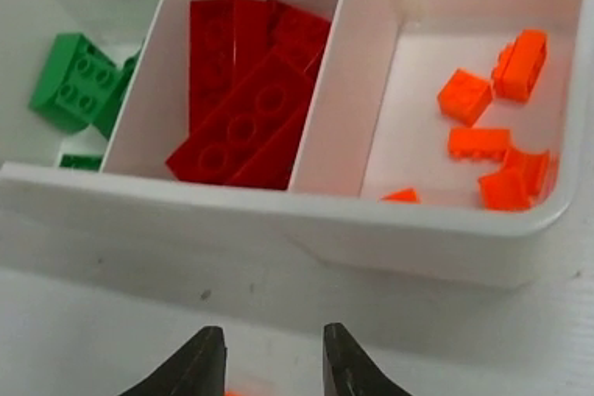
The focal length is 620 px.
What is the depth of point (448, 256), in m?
0.199
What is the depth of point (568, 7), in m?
0.246
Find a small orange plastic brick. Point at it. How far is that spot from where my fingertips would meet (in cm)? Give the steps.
Where the fingertips would meet: at (273, 338), depth ≈ 14.9 cm
Small orange plastic brick: at (466, 97), depth ≈ 24.9 cm
Forward = object depth - fingertip depth = 24.9 - 14.9 = 10.0 cm
Right of the fingertips ≈ 7.5 cm
Down from the fingertips ≈ -8.4 cm
Distance = √(forward² + right² + down²) = √(10.0² + 7.5² + (-8.4)²) = 15.1 cm
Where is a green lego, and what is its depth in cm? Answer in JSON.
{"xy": [78, 81], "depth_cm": 32.4}
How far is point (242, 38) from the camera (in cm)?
26.6
